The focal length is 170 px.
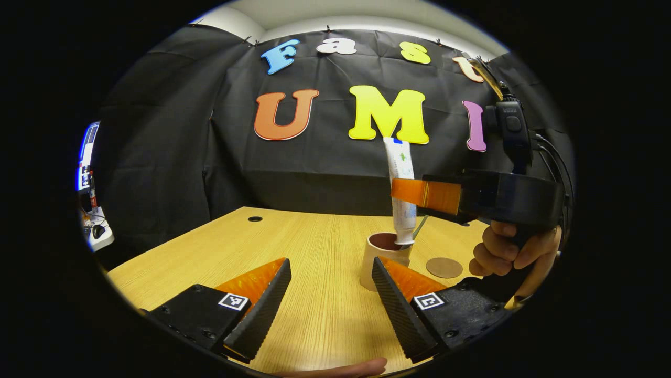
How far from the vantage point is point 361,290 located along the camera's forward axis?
0.238m

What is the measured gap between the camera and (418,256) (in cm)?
33.8

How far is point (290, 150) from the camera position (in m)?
0.625

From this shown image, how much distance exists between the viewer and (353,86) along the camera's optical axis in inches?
22.85

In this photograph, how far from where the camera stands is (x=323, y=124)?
0.614m

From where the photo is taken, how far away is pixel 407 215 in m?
0.194

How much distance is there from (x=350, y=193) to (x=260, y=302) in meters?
0.575

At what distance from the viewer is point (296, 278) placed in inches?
10.32

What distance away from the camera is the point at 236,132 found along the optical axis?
605 millimetres

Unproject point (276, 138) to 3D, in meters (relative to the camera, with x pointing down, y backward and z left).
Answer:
(-0.257, -0.623, 0.236)

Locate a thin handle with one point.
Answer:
[419, 228]

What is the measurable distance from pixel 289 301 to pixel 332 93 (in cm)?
79.0

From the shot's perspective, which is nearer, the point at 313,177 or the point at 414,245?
the point at 414,245

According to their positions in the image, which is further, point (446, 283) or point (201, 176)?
point (201, 176)

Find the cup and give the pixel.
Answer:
[369, 264]

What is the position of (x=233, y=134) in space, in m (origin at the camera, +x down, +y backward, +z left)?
(-0.300, -0.602, 0.445)

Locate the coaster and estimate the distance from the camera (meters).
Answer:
(444,267), 0.277 meters

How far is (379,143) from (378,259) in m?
0.569

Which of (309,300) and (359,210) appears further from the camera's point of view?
(359,210)

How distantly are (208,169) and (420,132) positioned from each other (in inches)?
37.53
